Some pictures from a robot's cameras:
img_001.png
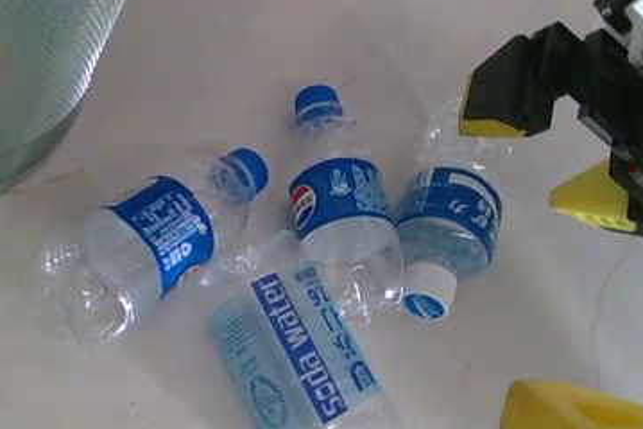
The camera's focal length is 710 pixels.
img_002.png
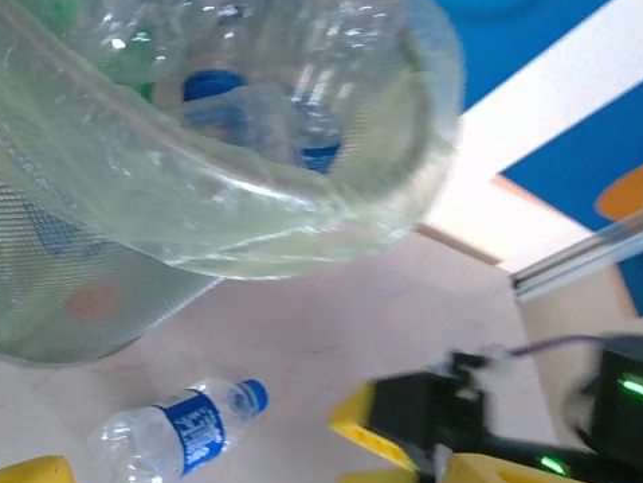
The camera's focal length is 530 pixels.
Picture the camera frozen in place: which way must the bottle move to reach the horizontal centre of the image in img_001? right
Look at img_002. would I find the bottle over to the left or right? left
